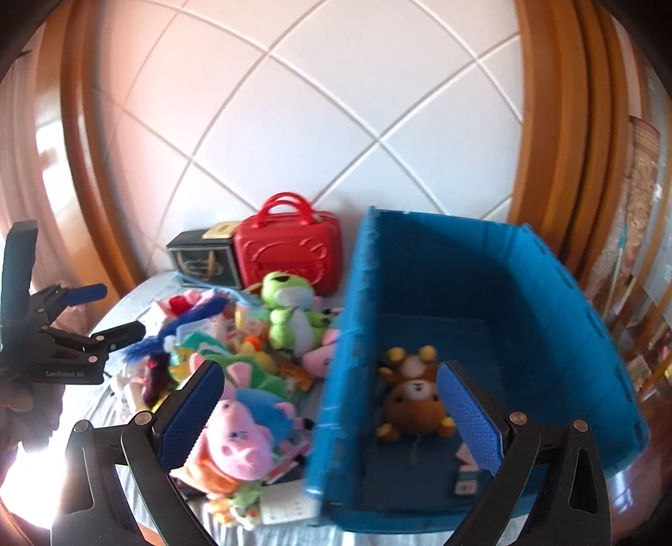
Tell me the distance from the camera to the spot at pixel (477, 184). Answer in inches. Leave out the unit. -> 26.4
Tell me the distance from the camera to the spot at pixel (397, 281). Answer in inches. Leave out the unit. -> 25.1
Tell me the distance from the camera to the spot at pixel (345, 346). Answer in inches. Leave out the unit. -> 10.3
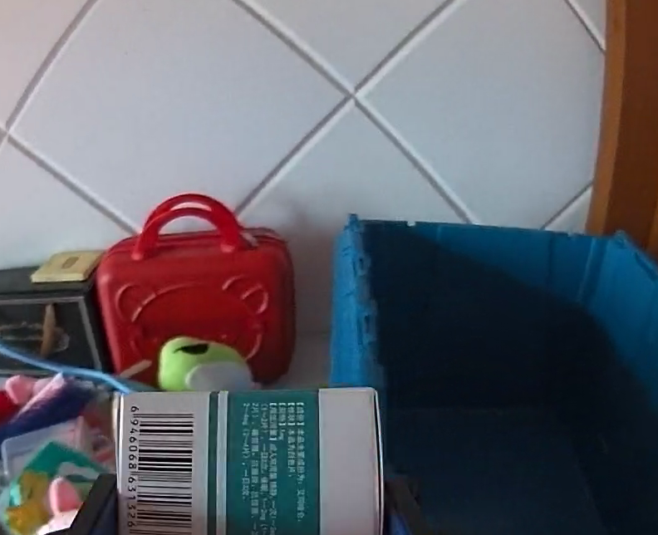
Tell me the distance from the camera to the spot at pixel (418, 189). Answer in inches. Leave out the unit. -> 34.4
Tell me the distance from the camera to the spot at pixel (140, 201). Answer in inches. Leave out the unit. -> 33.8
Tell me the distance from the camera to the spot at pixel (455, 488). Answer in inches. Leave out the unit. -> 23.8
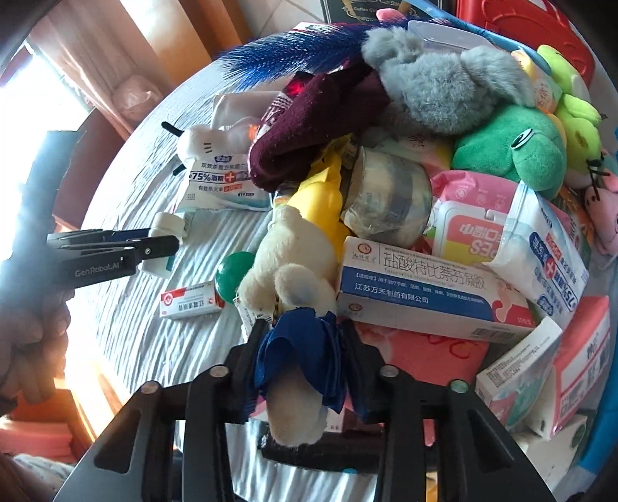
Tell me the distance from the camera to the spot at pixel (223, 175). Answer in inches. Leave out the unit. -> 8.8
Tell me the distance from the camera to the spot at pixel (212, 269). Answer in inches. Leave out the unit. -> 8.5
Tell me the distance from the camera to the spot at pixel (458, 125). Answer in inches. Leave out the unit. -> 4.9
